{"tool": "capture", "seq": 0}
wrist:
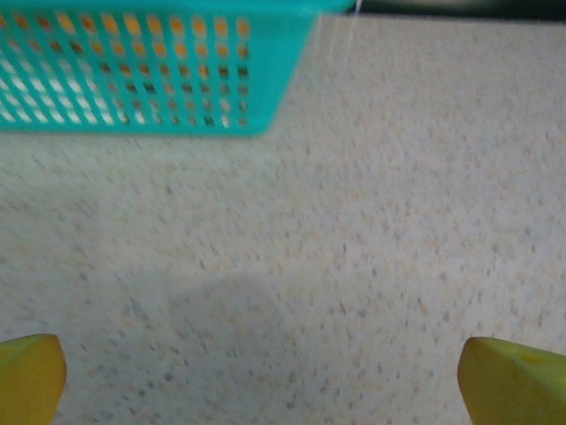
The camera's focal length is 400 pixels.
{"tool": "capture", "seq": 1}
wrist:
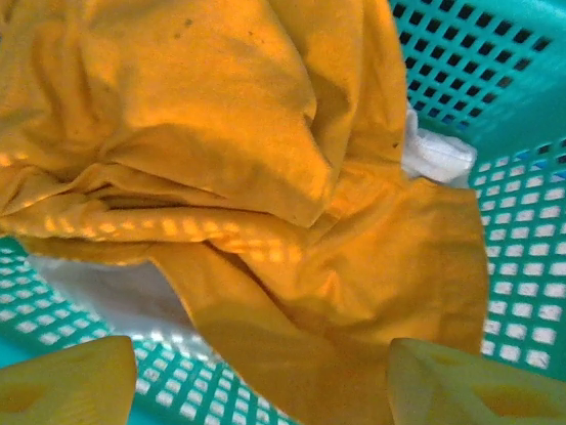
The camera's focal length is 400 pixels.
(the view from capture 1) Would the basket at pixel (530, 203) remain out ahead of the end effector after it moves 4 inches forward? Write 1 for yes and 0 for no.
1
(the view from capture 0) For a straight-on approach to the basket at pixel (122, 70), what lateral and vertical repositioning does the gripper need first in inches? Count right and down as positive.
(-2.9, -1.7)
